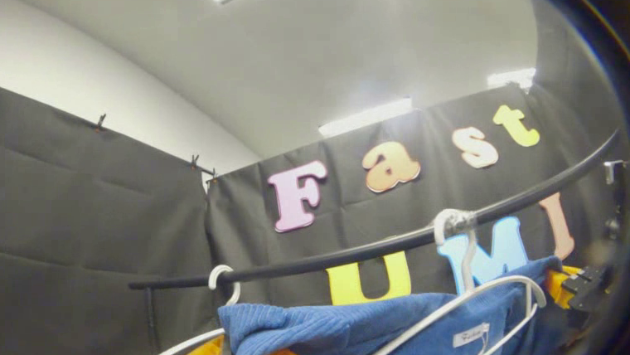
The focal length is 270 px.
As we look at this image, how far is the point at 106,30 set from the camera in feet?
4.575

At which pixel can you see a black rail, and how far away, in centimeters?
(363, 250), 27.2 centimeters

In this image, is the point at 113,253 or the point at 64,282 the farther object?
the point at 113,253

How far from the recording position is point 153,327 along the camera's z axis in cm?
31.6

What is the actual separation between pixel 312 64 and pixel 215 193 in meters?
1.747

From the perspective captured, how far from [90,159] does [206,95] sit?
179.8 centimetres

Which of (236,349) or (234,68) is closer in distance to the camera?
(236,349)

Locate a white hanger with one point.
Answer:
(464, 298)

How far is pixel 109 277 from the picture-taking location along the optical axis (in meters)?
0.643

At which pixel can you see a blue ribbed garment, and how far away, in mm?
[363, 338], 128 mm

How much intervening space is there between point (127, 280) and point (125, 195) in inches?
16.19

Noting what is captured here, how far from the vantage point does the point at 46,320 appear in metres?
0.347

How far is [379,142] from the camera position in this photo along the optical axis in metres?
1.213

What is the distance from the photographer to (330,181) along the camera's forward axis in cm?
117.6

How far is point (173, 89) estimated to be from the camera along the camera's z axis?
2.174 meters

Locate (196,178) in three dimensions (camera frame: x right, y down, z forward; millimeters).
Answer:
(-649, 3, 1352)

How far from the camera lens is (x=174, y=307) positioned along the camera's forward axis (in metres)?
0.807

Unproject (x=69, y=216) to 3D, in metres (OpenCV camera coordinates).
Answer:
(-0.815, 0.143, 0.601)

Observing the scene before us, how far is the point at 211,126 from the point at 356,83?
1.547m

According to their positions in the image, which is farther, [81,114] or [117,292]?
[81,114]
